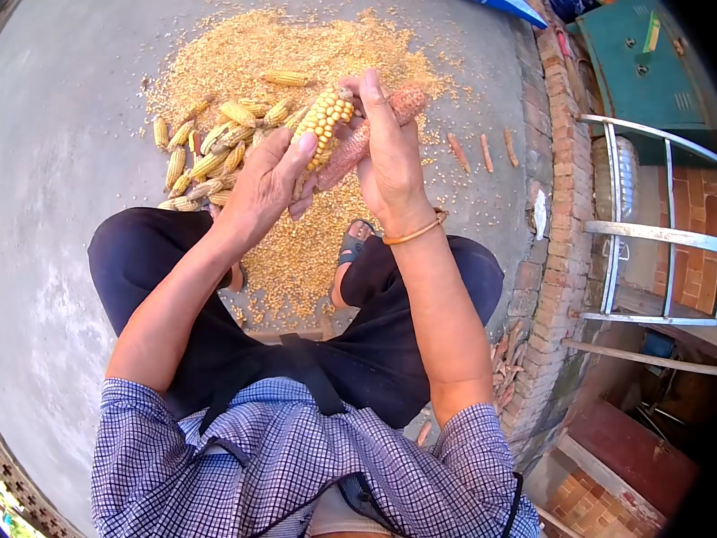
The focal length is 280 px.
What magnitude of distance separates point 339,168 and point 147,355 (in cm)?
27.3

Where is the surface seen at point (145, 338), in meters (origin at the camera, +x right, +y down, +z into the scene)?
(-0.208, 0.071, 0.207)

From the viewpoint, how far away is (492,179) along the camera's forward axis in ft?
2.753

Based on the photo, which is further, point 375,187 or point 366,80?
point 375,187

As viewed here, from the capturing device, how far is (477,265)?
323 millimetres

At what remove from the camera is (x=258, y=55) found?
57.6cm

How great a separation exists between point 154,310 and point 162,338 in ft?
0.096

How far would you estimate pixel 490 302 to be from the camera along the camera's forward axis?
0.329 meters

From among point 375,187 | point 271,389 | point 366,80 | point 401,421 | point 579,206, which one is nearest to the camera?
point 366,80

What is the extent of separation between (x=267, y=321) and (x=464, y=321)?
2.004 ft

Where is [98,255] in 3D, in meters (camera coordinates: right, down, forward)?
(-0.277, -0.014, 0.197)

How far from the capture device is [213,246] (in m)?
0.218

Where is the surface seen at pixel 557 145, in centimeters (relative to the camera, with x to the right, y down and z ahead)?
(86.6, -51.2, 85.8)

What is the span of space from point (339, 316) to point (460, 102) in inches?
31.79

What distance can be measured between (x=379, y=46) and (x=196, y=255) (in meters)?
0.831

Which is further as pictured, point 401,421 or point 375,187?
point 401,421

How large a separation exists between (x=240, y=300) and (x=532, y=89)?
4.651 ft

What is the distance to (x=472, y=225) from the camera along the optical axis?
2.822 feet

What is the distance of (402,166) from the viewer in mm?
204

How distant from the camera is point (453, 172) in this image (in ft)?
2.665

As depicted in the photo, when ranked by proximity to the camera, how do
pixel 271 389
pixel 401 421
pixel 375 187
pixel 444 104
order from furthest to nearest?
1. pixel 444 104
2. pixel 401 421
3. pixel 271 389
4. pixel 375 187

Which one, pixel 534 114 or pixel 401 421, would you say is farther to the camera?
pixel 534 114

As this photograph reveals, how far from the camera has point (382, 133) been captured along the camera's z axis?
0.644ft
